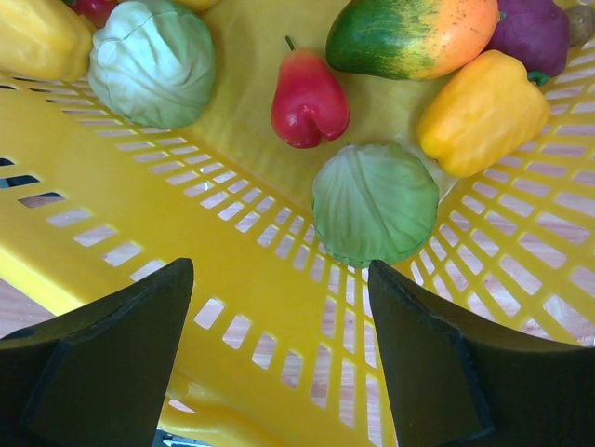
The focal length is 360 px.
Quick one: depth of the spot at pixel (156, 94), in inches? 10.2 inches
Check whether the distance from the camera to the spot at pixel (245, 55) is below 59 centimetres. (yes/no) yes
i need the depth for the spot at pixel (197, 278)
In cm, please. 18.7 centimetres
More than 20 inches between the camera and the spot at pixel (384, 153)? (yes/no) no
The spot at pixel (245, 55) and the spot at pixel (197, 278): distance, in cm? 22.9 centimetres
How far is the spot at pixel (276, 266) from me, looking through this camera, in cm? 24.2 centimetres
